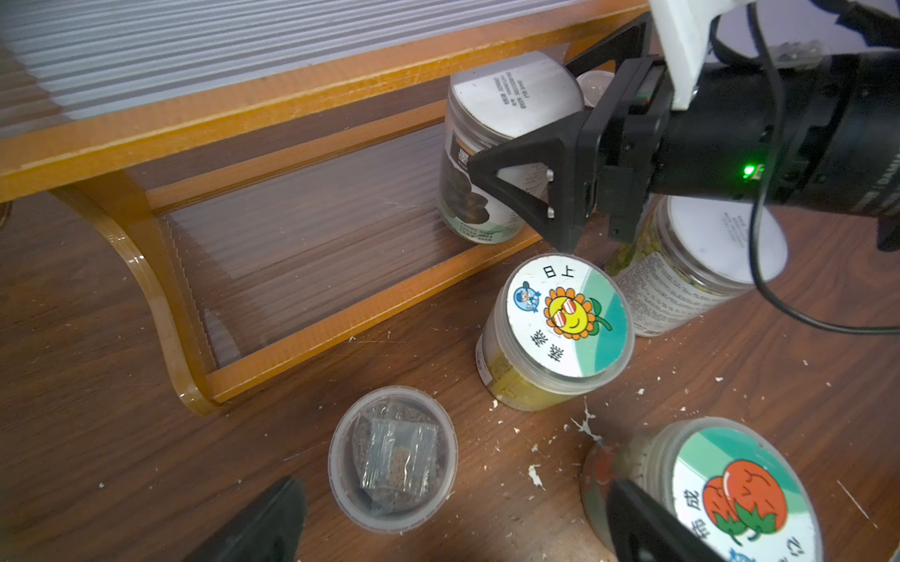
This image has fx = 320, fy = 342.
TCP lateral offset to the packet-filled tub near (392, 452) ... left 3 cm
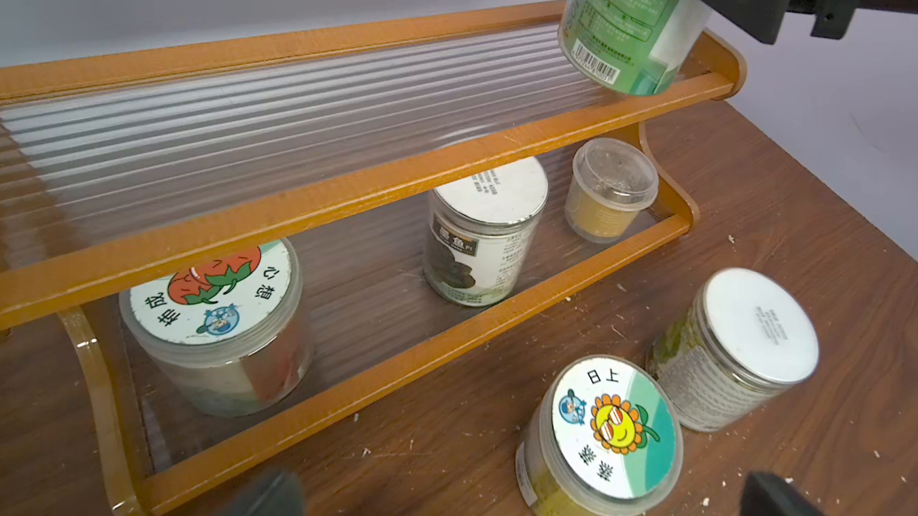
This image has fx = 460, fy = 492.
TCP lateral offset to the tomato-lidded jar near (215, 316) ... left 15 cm
